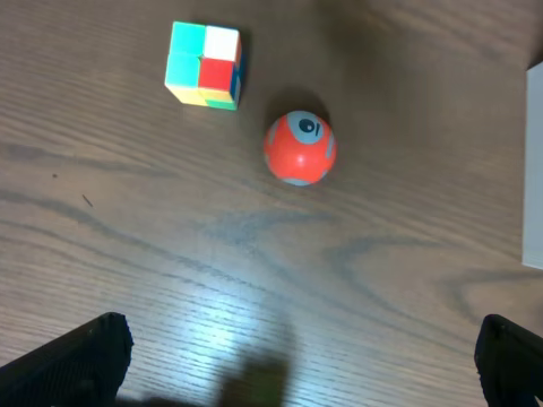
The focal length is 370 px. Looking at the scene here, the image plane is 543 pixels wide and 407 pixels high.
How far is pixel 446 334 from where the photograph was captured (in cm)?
32.5

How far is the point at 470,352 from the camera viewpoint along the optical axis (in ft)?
1.067

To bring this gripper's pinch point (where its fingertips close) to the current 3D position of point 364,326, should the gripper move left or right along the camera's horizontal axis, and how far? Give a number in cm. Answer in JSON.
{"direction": "right", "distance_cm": 7.9}

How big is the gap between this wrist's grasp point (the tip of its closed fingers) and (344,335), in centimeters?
25.3

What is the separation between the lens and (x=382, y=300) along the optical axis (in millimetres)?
326

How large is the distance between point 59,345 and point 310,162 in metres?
0.217

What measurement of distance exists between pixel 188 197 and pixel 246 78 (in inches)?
4.60

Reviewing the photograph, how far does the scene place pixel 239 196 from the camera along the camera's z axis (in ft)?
1.076

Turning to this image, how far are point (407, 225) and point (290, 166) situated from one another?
0.130 m

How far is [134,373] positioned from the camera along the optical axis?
1.074 feet

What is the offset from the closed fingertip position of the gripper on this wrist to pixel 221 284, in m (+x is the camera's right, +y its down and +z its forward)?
(-0.050, 0.037, 0.232)

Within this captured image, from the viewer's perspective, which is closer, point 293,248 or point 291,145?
point 291,145

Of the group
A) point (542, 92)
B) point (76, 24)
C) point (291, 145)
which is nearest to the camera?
point (291, 145)

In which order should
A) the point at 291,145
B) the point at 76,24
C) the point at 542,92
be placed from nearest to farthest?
the point at 291,145, the point at 542,92, the point at 76,24

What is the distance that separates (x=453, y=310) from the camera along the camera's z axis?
1.068ft

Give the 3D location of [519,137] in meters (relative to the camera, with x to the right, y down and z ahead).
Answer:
(0.233, -0.062, 0.327)

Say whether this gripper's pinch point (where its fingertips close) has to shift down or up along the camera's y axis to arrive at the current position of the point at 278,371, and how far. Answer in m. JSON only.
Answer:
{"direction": "down", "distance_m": 0.116}

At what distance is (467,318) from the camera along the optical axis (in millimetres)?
325

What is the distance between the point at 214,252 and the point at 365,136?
0.560ft

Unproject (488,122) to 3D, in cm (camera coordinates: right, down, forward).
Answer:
(20.2, -7.5, 32.7)

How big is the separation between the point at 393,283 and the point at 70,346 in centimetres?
29.4

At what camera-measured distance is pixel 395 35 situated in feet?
1.078

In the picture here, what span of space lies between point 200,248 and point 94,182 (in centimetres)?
10.8

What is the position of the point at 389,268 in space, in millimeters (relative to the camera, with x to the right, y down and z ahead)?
(107, 59, 326)

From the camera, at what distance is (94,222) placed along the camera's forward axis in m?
0.329
